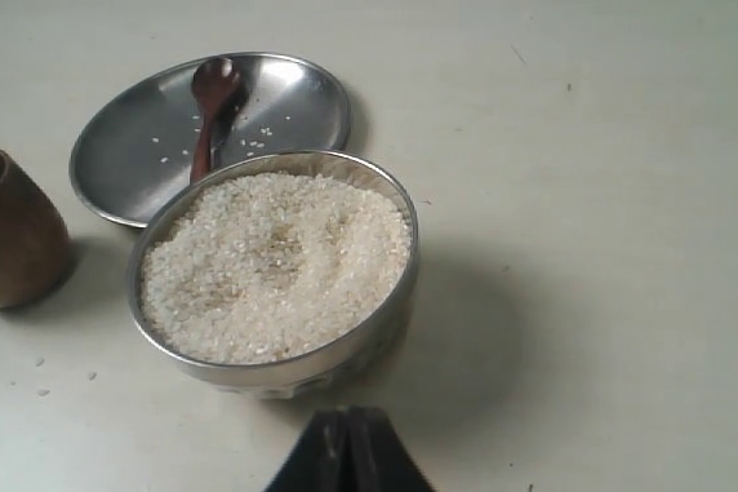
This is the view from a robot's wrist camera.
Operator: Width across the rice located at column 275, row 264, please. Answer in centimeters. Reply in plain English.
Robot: To fit around the rice located at column 275, row 264, the fingers should spread 12.4 centimeters.
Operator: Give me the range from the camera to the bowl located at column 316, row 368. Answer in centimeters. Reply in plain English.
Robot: Measured from the camera, the bowl located at column 316, row 368 is 25.8 centimeters away.
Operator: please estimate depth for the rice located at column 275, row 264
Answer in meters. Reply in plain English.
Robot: The depth of the rice located at column 275, row 264 is 0.314 meters.
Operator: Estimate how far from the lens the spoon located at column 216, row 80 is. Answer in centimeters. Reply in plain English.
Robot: The spoon located at column 216, row 80 lies at roughly 49.6 centimeters from the camera.
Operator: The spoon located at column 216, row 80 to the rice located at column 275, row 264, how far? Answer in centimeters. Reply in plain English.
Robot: The estimated distance from the rice located at column 275, row 264 to the spoon located at column 216, row 80 is 24.4 centimeters.
